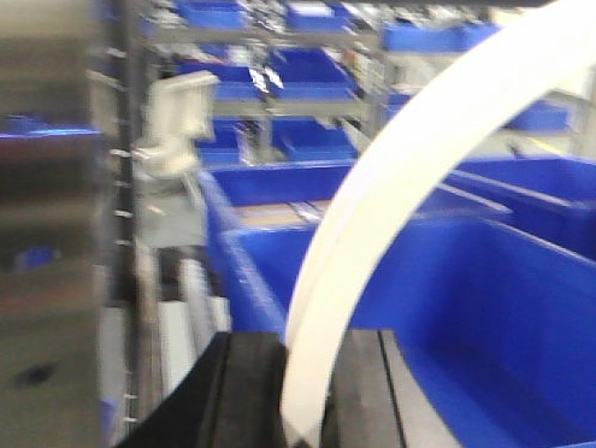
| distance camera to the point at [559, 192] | 1151 millimetres. |
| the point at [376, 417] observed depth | 83 millimetres. |
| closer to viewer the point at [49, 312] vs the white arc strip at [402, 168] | The white arc strip at [402, 168]. |
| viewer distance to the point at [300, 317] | 94 millimetres. |
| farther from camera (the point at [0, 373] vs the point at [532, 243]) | The point at [532, 243]. |
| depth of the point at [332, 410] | 88 millimetres. |
